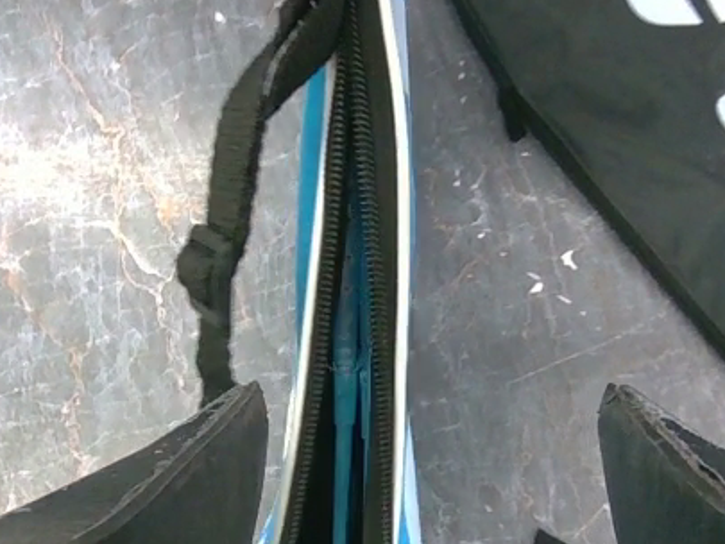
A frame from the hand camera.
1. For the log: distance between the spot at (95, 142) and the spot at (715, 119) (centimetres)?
The distance is about 32.6 cm.
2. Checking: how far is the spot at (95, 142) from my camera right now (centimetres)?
I'd say 40.6 cm.
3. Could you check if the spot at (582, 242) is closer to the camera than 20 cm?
No.
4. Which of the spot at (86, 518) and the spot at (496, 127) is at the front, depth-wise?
That would be the spot at (86, 518).
